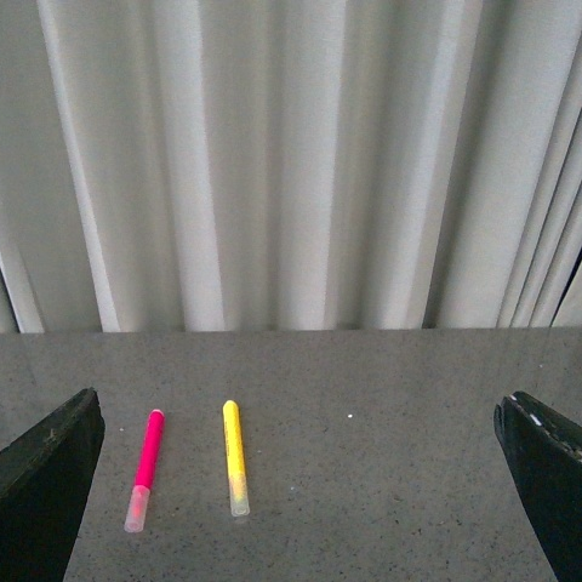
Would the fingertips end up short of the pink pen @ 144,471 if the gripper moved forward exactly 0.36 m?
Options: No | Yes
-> No
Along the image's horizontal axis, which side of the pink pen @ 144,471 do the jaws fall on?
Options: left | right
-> right
